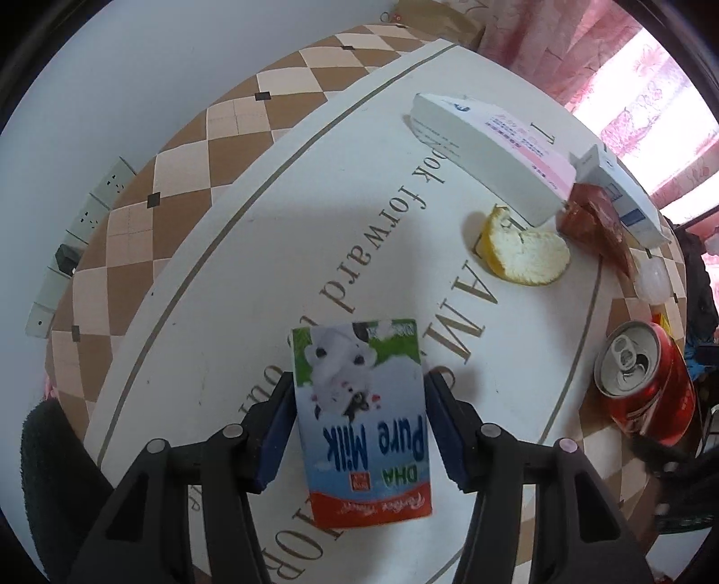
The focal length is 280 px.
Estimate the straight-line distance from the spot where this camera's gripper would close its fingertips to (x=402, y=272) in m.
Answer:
0.056

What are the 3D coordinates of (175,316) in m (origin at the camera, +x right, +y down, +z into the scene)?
(-0.102, 0.006, 0.127)

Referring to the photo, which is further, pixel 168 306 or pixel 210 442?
pixel 168 306

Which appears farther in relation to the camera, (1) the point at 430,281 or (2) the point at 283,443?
(1) the point at 430,281

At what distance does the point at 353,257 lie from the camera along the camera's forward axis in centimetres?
13.8

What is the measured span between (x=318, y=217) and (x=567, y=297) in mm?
160

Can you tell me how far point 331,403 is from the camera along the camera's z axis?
0.092m

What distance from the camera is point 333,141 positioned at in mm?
155

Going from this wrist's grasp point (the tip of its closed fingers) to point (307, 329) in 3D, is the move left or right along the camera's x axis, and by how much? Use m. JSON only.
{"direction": "left", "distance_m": 0.020}

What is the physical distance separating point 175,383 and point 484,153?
0.217m

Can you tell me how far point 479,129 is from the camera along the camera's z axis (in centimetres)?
12.5

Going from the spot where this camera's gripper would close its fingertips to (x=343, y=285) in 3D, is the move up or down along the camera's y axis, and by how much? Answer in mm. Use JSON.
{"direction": "up", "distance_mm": 44}

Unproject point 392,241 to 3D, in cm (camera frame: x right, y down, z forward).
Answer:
(1.6, -3.4, 14.1)

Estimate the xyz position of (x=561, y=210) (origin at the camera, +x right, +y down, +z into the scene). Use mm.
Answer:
(141, -67, 151)

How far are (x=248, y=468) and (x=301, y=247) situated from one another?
10.7 centimetres

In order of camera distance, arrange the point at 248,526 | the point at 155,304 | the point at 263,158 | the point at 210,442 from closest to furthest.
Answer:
the point at 248,526 < the point at 210,442 < the point at 155,304 < the point at 263,158

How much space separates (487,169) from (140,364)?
23.7 cm

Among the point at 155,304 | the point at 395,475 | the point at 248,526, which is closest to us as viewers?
the point at 248,526

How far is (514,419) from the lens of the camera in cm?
12.5

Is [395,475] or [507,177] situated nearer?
[395,475]

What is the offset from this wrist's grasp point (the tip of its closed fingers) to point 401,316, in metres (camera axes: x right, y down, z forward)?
(0.019, -0.029, 0.003)

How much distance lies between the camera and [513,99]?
184mm

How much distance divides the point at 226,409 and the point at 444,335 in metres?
0.115

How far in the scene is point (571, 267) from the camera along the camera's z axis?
0.479 feet

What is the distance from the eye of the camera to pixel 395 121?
0.162 metres

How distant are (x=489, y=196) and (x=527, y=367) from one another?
10.6 cm

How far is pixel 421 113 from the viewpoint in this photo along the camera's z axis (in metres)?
0.140
